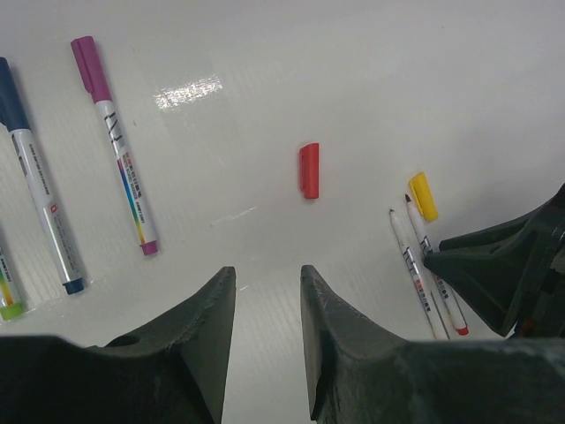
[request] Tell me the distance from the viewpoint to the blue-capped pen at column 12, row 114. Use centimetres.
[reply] 19.4 centimetres.
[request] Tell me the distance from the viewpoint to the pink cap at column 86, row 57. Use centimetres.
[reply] 20.8 centimetres.
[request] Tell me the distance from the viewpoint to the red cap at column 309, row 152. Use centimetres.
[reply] 25.6 centimetres.
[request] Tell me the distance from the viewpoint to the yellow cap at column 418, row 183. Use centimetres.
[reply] 29.3 centimetres.
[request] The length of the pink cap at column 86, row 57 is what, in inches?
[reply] 1.5 inches.
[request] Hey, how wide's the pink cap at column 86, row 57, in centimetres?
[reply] 1.3 centimetres.
